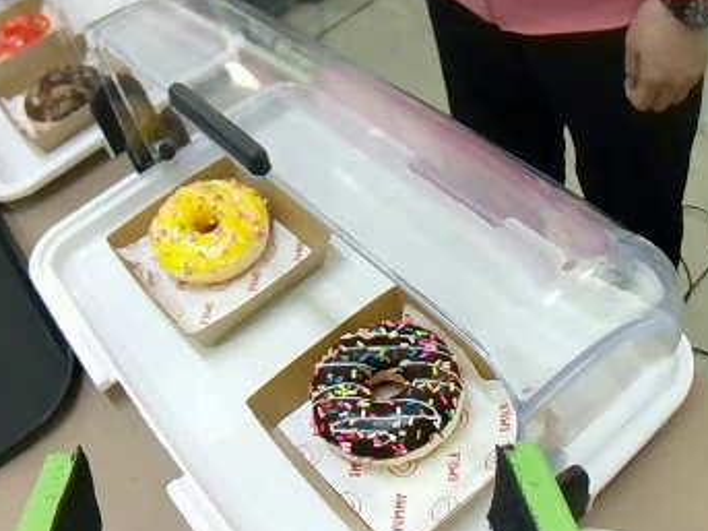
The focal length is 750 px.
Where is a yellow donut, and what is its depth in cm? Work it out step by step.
Pixel: (209, 228)
Edge pixels: (152, 241), (268, 222)
Span in pixels = sqrt((268 - 152)**2 + (241 - 222)**2) = 118 px
Actual span ~ 9.1 cm
Distance = focal length * actual span / span in pixels = 750 * 9.1 / 118 = 57.8 cm
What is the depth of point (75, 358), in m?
0.548
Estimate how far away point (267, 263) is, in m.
0.570
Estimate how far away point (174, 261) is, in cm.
55.6
